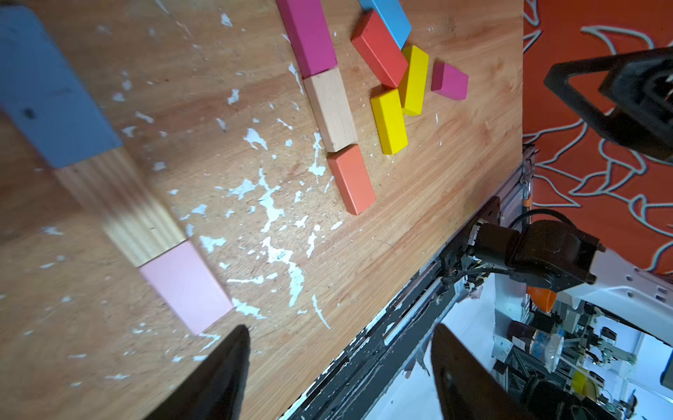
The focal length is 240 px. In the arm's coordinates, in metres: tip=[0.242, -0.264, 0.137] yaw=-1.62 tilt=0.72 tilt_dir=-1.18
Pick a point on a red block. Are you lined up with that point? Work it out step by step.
Red block: at (375, 44)
Spot straight below the gripper: (247, 247)
Offset right in the picture ≈ 0.119 m
Offset up in the picture ≈ 0.161 m
Picture right, in the arm's axes = (cos(yaw), sin(yaw)) = (cos(-1.62), sin(-1.62)) = (-0.049, -0.999)
Picture up, in the arm's axes = (-sin(yaw), cos(yaw)) = (0.999, -0.049)
Move = offset right × picture right + offset up × picture up = 0.119 × (-0.049, -0.999) + 0.161 × (0.999, -0.049) = (0.155, -0.127) m
New position = tip + move = (0.242, -0.264) + (0.155, -0.127) = (0.397, -0.391) m
Length of the move = √(0.155² + (-0.127)²) = 0.200 m
Lined up (within 0.02 m)? 0.200 ≥ 0.02, so no
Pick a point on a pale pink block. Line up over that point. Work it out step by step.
Pale pink block: at (178, 274)
Spot straight below the gripper: (247, 247)
Offset right in the picture ≈ -0.046 m
Offset up in the picture ≈ -0.002 m
Picture right, in the arm's axes = (cos(yaw), sin(yaw)) = (cos(-1.62), sin(-1.62)) = (-0.049, -0.999)
Picture up, in the arm's axes = (-sin(yaw), cos(yaw)) = (0.999, -0.049)
Move = offset right × picture right + offset up × picture up = -0.046 × (-0.049, -0.999) + (-0.002) × (0.999, -0.049) = (0.000, 0.046) m
New position = tip + move = (0.242, -0.264) + (0.000, 0.046) = (0.242, -0.218) m
Length of the move = √(0.000² + 0.046²) = 0.046 m
Lined up before moving (within 0.02 m)? 0.046 ≥ 0.02, so no
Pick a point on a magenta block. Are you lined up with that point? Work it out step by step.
Magenta block: at (302, 15)
Spot straight below the gripper: (247, 247)
Offset right in the picture ≈ 0.046 m
Offset up in the picture ≈ 0.162 m
Picture right, in the arm's axes = (cos(yaw), sin(yaw)) = (cos(-1.62), sin(-1.62)) = (-0.049, -0.999)
Picture up, in the arm's axes = (-sin(yaw), cos(yaw)) = (0.999, -0.049)
Move = offset right × picture right + offset up × picture up = 0.046 × (-0.049, -0.999) + 0.162 × (0.999, -0.049) = (0.160, -0.054) m
New position = tip + move = (0.242, -0.264) + (0.160, -0.054) = (0.402, -0.318) m
Length of the move = √(0.160² + (-0.054)²) = 0.169 m
Lined up (within 0.02 m)? 0.169 ≥ 0.02, so no
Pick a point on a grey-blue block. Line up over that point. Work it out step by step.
Grey-blue block: at (87, 137)
Spot straight below the gripper: (247, 247)
Offset right in the picture ≈ -0.076 m
Offset up in the picture ≈ 0.076 m
Picture right, in the arm's axes = (cos(yaw), sin(yaw)) = (cos(-1.62), sin(-1.62)) = (-0.049, -0.999)
Picture up, in the arm's axes = (-sin(yaw), cos(yaw)) = (0.999, -0.049)
Move = offset right × picture right + offset up × picture up = -0.076 × (-0.049, -0.999) + 0.076 × (0.999, -0.049) = (0.080, 0.072) m
New position = tip + move = (0.242, -0.264) + (0.080, 0.072) = (0.322, -0.192) m
Length of the move = √(0.080² + 0.072²) = 0.108 m
Lined up before moving (within 0.02 m)? 0.108 ≥ 0.02, so no
